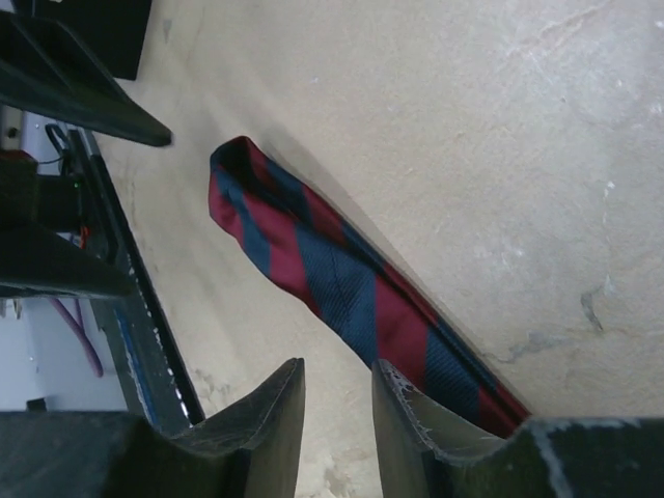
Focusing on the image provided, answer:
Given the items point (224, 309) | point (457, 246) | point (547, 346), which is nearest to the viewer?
point (547, 346)

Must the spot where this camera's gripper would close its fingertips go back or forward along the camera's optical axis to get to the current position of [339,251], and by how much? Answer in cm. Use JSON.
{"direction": "forward", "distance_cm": 3.3}

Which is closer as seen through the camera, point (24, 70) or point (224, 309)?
point (24, 70)

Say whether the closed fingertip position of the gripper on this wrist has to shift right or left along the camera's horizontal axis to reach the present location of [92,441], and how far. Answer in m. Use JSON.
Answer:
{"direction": "left", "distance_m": 0.019}

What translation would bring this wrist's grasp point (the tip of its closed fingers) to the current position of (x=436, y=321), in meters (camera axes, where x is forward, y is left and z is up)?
(0.016, -0.037, 0.012)

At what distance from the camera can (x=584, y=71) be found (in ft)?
0.411

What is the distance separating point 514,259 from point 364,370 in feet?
0.284

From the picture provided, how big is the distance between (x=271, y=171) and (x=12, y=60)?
4.60 inches

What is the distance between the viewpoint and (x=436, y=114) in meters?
0.164

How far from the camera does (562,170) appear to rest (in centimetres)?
13.1

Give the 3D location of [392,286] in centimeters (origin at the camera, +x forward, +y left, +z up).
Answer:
(17.0, -2.3, -1.4)

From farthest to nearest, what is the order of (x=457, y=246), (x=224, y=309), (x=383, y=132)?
(x=224, y=309)
(x=383, y=132)
(x=457, y=246)

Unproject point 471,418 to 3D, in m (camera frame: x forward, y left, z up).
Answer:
(0.145, -0.046, -0.055)

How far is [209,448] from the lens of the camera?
2.73 inches

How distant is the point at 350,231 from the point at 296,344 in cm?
7.6

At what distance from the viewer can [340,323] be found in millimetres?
182

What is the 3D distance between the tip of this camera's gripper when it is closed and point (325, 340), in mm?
72

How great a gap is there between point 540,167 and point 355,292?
7.9 centimetres

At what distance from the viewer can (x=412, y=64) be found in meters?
0.171

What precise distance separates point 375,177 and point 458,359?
80 millimetres

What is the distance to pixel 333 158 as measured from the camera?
20.7 cm

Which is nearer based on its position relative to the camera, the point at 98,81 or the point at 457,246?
the point at 457,246

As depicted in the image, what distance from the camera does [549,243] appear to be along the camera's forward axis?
135 mm

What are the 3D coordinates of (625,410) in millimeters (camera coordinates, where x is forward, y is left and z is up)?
(121, -81, -45)

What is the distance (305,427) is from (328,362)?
43 millimetres

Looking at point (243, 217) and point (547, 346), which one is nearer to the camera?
point (547, 346)

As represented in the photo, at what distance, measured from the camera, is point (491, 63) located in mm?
147
